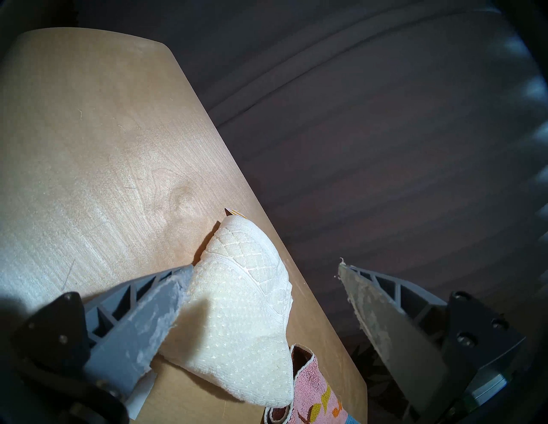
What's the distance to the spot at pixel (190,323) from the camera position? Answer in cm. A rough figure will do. 16
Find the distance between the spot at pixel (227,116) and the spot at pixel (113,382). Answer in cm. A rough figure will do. 97
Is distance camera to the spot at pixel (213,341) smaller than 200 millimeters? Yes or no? yes
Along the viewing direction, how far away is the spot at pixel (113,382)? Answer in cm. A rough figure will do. 5
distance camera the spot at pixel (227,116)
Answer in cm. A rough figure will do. 89
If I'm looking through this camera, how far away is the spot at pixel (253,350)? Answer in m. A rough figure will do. 0.19
